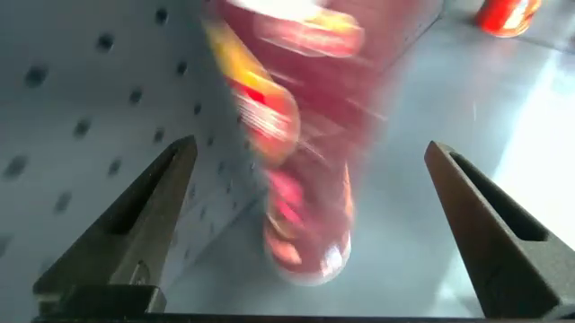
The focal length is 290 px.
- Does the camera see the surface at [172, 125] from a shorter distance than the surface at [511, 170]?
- Yep
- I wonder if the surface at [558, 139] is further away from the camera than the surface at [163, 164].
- Yep
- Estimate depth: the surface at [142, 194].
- 91 mm
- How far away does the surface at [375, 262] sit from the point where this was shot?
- 216 mm
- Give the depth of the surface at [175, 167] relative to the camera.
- 104 mm
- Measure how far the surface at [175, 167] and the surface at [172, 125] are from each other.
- 50 mm
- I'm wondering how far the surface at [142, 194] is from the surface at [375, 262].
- 178 mm
